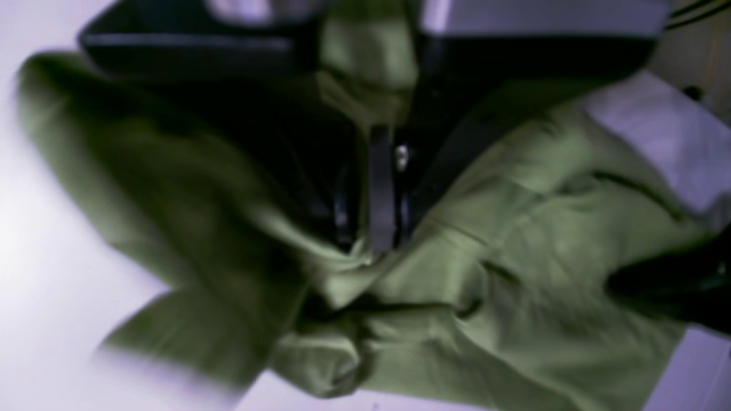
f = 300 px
If I'm looking through this camera, how far away is the surface at <46, 231> (mm)?
~149 mm

Given 130 mm, is the surface at <456, 287> nearer the camera than that? Write 1 for yes and 0 for no.
0

Would you say the surface at <692, 144> sits under 440 mm away from the camera? Write 1 for yes and 0 for no.
1

Estimate the distance between the camera and the surface at <276, 379>. (Unit: mm)
~186 mm

What distance separates the surface at <29, 349> from the camera (mm)?
~154 mm

